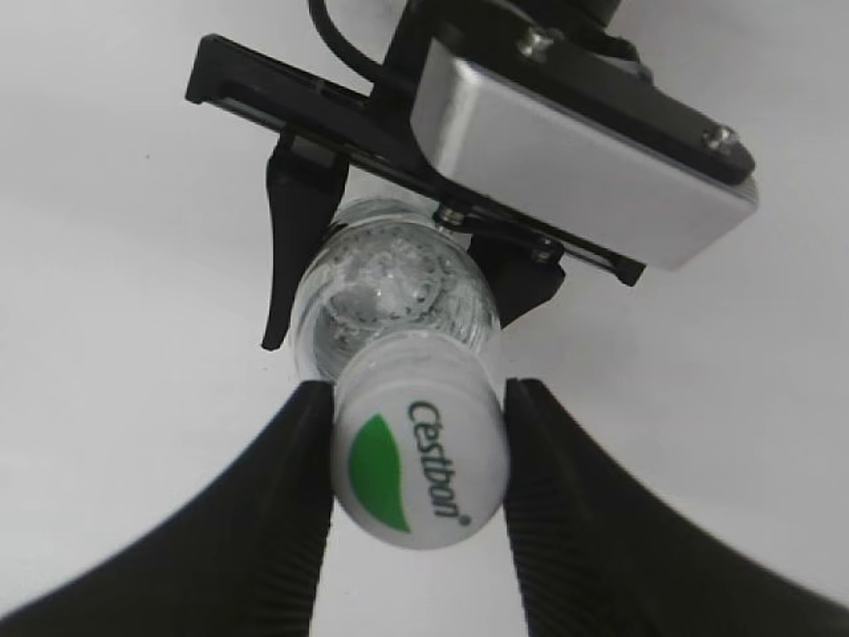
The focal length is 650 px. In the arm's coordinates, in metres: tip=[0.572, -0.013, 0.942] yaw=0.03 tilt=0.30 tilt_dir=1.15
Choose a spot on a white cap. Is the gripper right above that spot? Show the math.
White cap: at (419, 451)
Where the gripper would land: (421, 430)
Error right in the image ≈ -0.003 m
Error up in the image ≈ 0.003 m
Image right, in the arm's axes = (cos(yaw), sin(yaw)) = (cos(0.03), sin(0.03)) = (1.000, 0.030)
Image up, in the arm's axes = (-sin(yaw), cos(yaw)) = (-0.030, 1.000)
Move = error right × image right + error up × image up = -0.003 × (1.000, 0.030) + 0.003 × (-0.030, 1.000) = (-0.003, 0.003) m
Target = tip + move = (0.572, -0.013) + (-0.003, 0.003) = (0.569, -0.010) m
Distance to move = √((-0.003)² + 0.003²) = 0.004 m
Lined up (within 0.02 m)? 0.004 < 0.02, so yes
